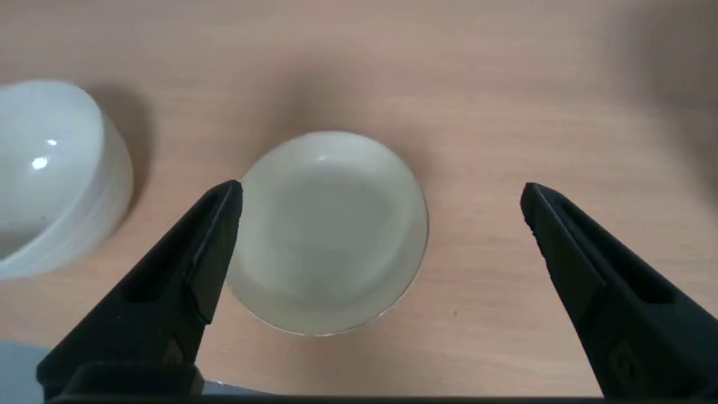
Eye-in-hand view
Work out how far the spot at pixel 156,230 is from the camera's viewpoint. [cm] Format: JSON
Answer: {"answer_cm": 33.1}
